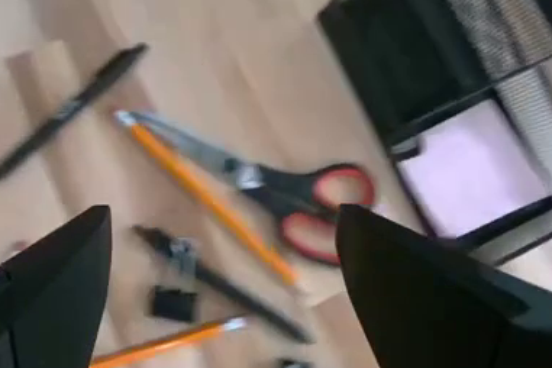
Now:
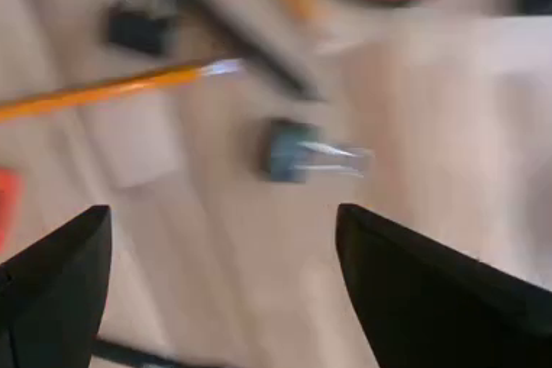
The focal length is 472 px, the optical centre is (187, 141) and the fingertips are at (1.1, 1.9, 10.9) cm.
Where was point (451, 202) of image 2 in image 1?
out of view
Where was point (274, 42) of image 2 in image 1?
[271, 302]
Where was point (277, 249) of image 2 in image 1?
out of view
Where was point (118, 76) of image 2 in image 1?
[157, 337]
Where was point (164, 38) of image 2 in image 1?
[193, 308]
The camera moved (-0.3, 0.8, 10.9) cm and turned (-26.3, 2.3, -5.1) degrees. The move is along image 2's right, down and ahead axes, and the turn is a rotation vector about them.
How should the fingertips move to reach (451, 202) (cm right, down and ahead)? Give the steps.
In image 1: out of view, so can't triangulate
Depth ≈ 27.0 cm
Right of the camera ≈ 15.3 cm
Down from the camera ≈ 3.5 cm
Offset = (right, down, depth) - fingertips = (15.3, 3.5, 27.0) - (1.1, 1.9, 10.9) = (14.2, 1.6, 16.1) cm
Would the fingertips close on that exact spot? no
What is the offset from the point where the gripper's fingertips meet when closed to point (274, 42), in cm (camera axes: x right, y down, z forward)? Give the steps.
In image 1: (271, 302)
Lens distortion: small
Corrected for the turn = (271, 302) rotated by (26.3, -2.3, 5.1) degrees = (243, 85)
Shift in y = 85 - 42 = 43 px
Pixels from centre = 85 - 141 = -56 px
Depth = (focal length * move down - pixels from centre * move ahead) / shift = (472 * 0.8 - (-56) * 10.9) / 43 = (377.6 - (-610.4)) / 43 = 988 / 43 = 23.0 cm
Right of the camera = (x - centre x) * depth / focal length = (274 - 187) * 23.0 / 472 = 4.2 cm
Down from the camera = (y - centre y) * depth / focal length = (42 - 141) * 23.0 / 472 = -4.8 cm
Offset = (right, down, depth) - fingertips = (4.2, -4.8, 23.0) - (1.1, 1.9, 10.9) = (3.1, -6.7, 12.1) cm
Would the fingertips close on that exact spot? no
